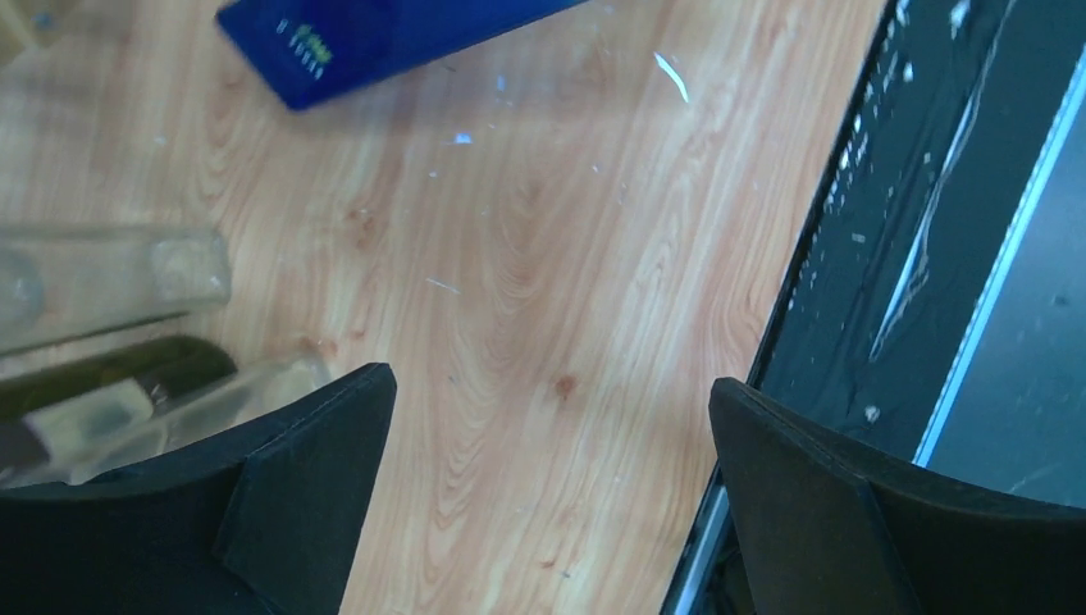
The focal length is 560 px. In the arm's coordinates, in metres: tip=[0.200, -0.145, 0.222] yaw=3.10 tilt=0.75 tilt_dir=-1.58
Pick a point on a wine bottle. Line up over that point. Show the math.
Wine bottle: at (73, 402)
Going straight down, the gripper lands at: (566, 301)
Gap right in the picture ≈ -0.218 m
Gap up in the picture ≈ -0.037 m
Picture right, in the arm's axes = (cos(yaw), sin(yaw)) = (cos(3.10), sin(3.10)) = (-0.999, 0.042)
Picture up, in the arm's axes = (-sin(yaw), cos(yaw)) = (-0.042, -0.999)
Move = gap right × picture right + gap up × picture up = -0.218 × (-0.999, 0.042) + (-0.037) × (-0.042, -0.999) = (0.219, 0.028) m
New position = tip + move = (0.200, -0.145) + (0.219, 0.028) = (0.419, -0.117) m
Distance to move = √(0.219² + 0.028²) = 0.221 m
Lined up to begin with (within 0.02 m)? 0.221 ≥ 0.02, so no
